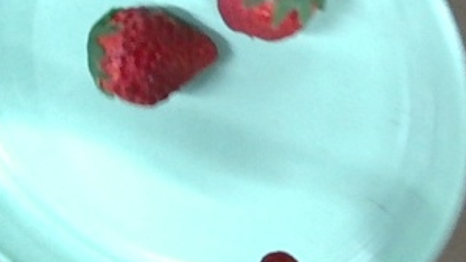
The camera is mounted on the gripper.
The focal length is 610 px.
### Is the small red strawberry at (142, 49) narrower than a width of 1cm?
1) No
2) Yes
1

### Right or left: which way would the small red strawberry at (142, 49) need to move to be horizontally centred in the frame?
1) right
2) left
1

